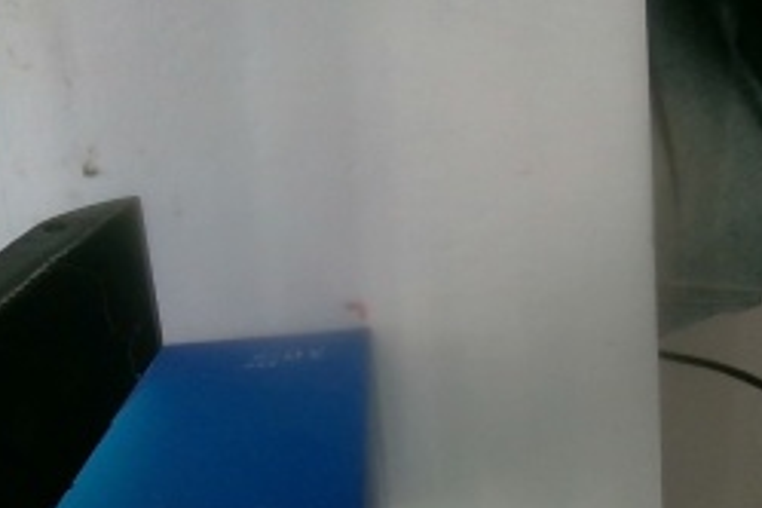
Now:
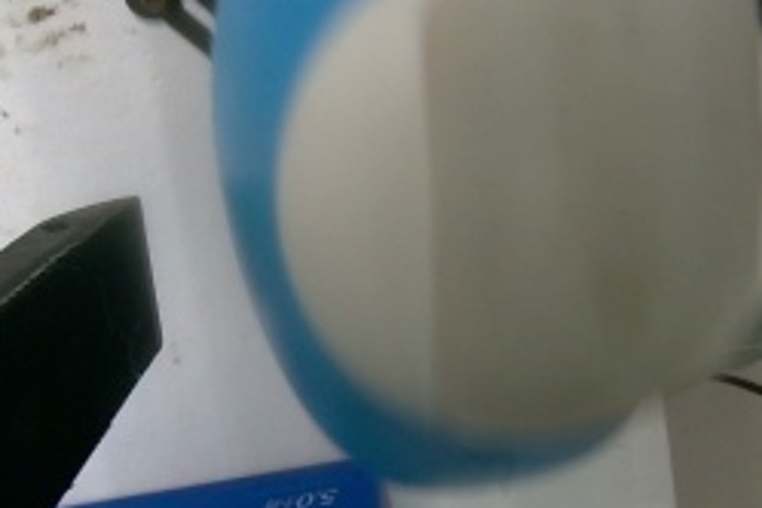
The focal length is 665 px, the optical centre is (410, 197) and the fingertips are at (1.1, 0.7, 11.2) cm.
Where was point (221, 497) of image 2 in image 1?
[210, 352]
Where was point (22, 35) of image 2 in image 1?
out of view
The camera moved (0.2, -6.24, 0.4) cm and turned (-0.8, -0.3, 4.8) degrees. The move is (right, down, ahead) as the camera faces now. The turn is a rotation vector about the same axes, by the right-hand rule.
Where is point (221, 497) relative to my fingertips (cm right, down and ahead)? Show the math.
In image 1: (210, 352)
Lens distortion: small
Corrected for the turn = (210, 352) rotated by (0.8, 0.3, -4.8) degrees = (228, 358)
Shift in y = 358 - 497 = -139 px
Pixels from centre = 358 - 197 = 161 px
Depth = (focal length · move down - pixels from centre · move ahead) / shift = (665 · (-6.24) - 161 · 0.4) / (-139) = (-4149.6 - 64.4) / (-139) = -4214 / (-139) = 30.3 cm
Right of the camera = (x - centre x) · depth / focal length = (221 - 410) · 30.3 / 665 = -8.6 cm
Down from the camera = (y - centre y) · depth / focal length = (497 - 197) · 30.3 / 665 = 13.7 cm
Offset = (right, down, depth) - fingertips = (-8.6, 13.7, 30.3) - (1.1, 0.7, 11.2) = (-9.7, 13.0, 19.1) cm
Would closing now pinch that exact spot? no
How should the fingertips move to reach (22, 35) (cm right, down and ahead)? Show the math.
In image 1: out of view, so can't triangulate
Depth by eye ≈ 27.1 cm
Right of the camera = (x - centre x) · depth / focal length = (22 - 410) · 27.1 / 665 = -15.8 cm
Down from the camera = (y - centre y) · depth / focal length = (35 - 197) · 27.1 / 665 = -6.6 cm
Offset = (right, down, depth) - fingertips = (-15.8, -6.6, 27.1) - (1.1, 0.7, 11.2) = (-16.9, -7.3, 15.9) cm
Would closing now pinch that exact spot? no
